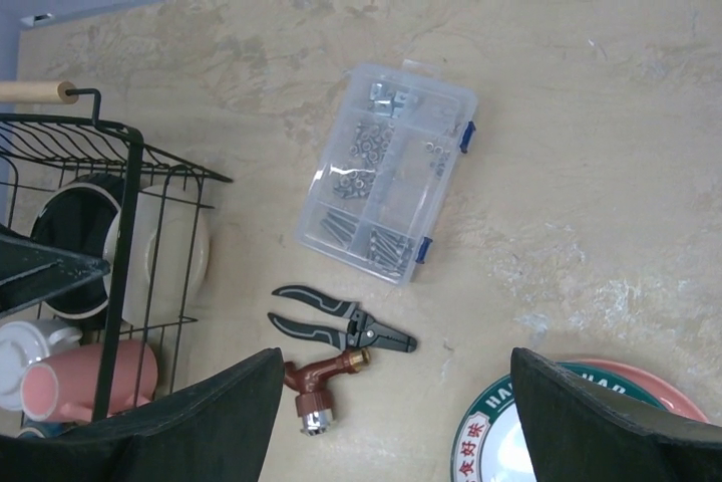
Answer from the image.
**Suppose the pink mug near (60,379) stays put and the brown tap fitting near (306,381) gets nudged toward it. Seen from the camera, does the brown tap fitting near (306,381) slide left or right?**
left

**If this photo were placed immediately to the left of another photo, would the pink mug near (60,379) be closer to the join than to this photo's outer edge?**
no

